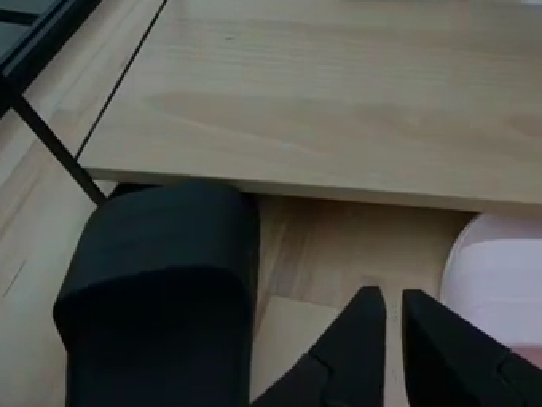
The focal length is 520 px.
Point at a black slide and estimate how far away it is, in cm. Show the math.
Position in the image: (153, 312)
Edge pixels: (58, 299), (254, 299)
Size in pixels = 254 - 58 = 196 px
Actual size ≈ 9.1 cm
Distance = focal length * actual size / size in pixels = 520 * 9.1 / 196 = 24.1 cm
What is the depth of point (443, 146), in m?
0.315
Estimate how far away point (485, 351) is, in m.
0.075
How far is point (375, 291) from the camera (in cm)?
10.4
